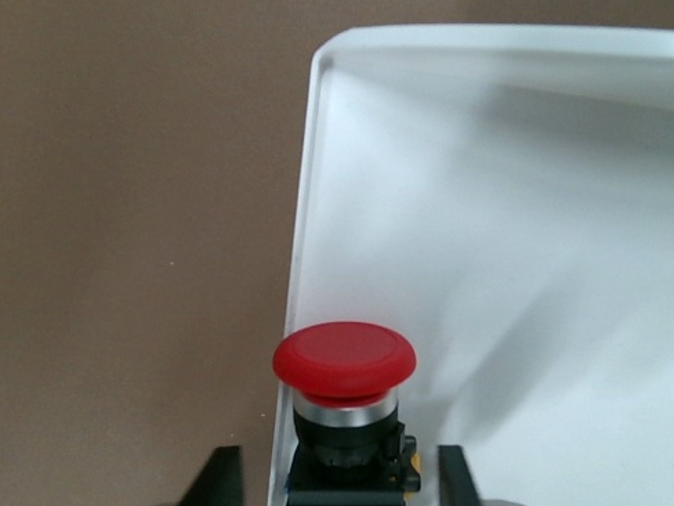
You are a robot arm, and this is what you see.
Question: camera to the point located at <578, 190> longer than camera to the button located at <343, 355>? Answer in JSON.
Answer: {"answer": true}

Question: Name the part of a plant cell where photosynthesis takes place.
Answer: The chloroplast

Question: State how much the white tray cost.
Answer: I can't tell what the tray cost from a photo.

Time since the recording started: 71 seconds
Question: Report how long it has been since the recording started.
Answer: It has been 71 seconds since the recording started.

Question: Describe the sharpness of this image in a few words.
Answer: Slightly soft and a bit grainy

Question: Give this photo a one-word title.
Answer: Button

